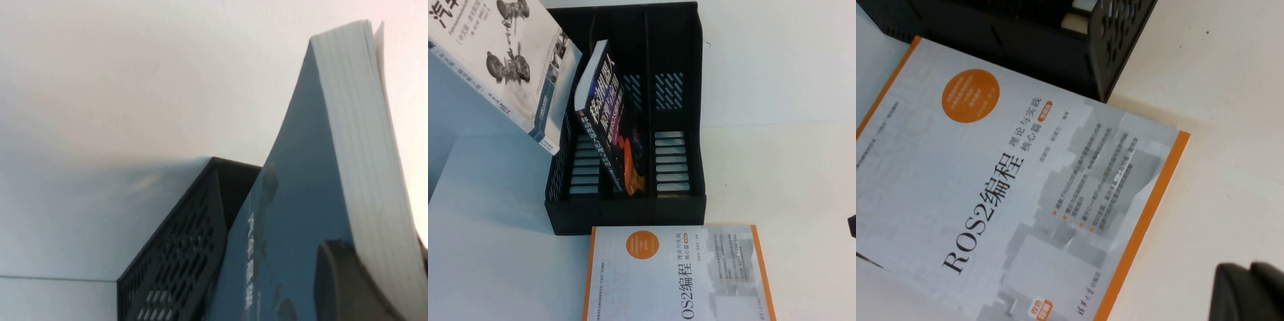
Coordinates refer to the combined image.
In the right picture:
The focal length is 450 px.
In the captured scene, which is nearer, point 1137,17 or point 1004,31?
point 1004,31

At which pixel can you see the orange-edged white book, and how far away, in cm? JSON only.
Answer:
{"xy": [1016, 202], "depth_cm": 34.2}

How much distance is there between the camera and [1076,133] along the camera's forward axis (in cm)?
35.6

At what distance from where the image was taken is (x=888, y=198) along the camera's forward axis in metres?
0.363

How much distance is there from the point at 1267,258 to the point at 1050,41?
0.221m

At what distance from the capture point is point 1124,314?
1.069ft

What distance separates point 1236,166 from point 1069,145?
132 millimetres

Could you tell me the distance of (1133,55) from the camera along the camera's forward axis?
0.414 meters

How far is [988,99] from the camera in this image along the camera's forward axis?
38.2cm

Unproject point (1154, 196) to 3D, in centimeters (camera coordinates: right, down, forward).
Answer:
(6.1, 2.6, 32.6)

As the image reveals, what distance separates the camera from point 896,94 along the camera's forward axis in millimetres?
397

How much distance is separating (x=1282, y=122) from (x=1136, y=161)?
0.125 meters

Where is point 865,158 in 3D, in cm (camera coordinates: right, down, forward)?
(-17.0, -0.2, 37.9)

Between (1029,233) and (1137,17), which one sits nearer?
(1029,233)

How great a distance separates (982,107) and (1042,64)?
62mm

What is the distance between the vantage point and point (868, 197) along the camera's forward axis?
36.7cm

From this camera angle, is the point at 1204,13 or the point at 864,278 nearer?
the point at 864,278

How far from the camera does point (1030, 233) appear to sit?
0.331 meters
